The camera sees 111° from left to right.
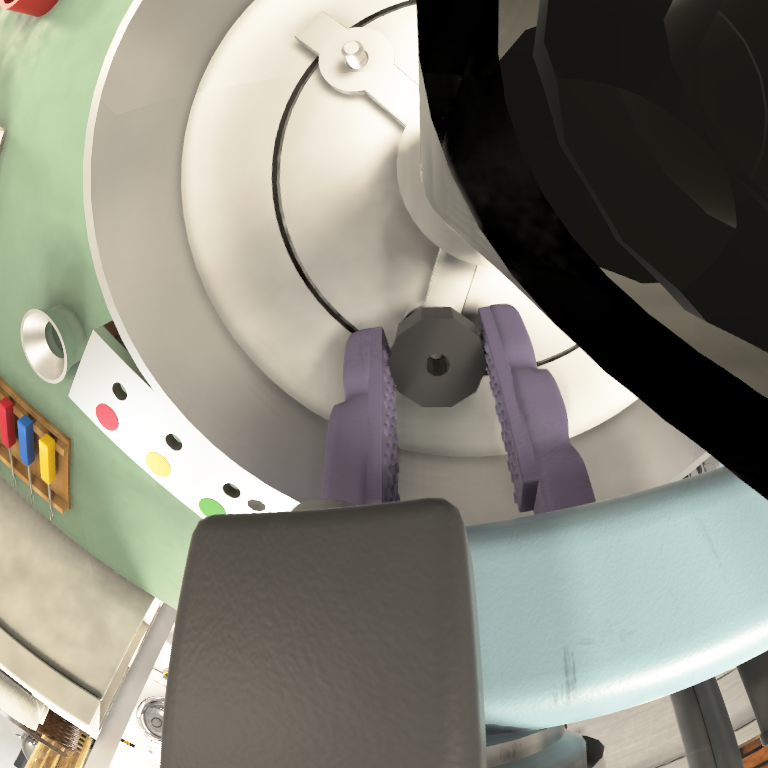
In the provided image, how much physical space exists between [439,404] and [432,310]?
0.026m

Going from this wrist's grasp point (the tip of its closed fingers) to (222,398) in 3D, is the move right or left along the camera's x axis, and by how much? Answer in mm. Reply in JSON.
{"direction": "left", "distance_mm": 56}

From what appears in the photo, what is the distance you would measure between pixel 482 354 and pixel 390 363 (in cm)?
2.5

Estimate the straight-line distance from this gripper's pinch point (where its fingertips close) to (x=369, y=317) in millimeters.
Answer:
15

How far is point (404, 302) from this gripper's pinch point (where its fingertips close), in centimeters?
1.6

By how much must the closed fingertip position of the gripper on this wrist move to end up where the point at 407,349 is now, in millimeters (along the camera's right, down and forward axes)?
(4, 3, -14)

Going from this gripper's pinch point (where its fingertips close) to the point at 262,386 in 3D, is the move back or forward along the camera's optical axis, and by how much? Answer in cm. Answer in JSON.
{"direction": "forward", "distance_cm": 2.0}

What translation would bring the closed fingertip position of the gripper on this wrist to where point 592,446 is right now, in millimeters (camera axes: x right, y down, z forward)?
(76, 35, 16)

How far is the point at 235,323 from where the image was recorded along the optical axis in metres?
0.133

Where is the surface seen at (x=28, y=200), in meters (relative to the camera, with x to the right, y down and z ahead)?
(-0.266, -0.137, 0.190)

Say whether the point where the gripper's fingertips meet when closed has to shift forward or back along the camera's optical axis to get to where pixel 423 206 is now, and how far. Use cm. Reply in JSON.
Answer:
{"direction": "back", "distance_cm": 3.1}

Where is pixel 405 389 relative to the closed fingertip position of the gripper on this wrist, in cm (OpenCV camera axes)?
(0.4, 1.3, -0.9)

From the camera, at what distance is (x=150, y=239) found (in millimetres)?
107

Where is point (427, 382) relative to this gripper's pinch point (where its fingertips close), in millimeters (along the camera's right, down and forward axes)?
(10, 11, -10)

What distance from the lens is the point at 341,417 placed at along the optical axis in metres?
0.092

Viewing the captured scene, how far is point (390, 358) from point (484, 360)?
0.083 feet

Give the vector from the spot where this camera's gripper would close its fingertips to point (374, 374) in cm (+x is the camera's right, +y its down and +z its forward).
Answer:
(-0.5, 0.9, -1.8)

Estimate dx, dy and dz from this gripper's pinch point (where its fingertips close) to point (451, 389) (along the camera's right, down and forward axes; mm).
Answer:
(16, 13, -10)

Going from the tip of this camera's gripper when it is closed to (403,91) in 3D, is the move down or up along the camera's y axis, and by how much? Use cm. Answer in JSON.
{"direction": "up", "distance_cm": 7.1}

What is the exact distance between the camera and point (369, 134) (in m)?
0.102
